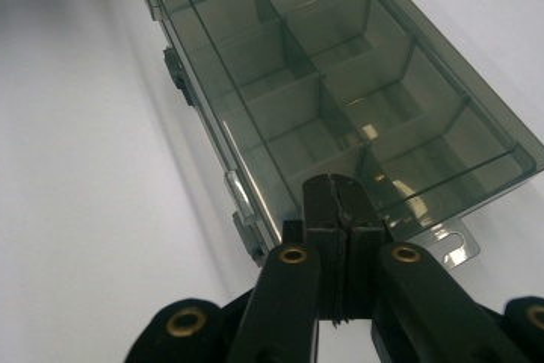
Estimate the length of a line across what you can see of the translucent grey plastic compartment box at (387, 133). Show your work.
Actual span ≈ 15.6 cm
Edges: (209, 133), (531, 133)
Apparent span = 531 - 209 = 322 px
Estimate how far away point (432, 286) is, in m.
0.062
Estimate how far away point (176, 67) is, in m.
0.196
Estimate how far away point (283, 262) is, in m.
0.070
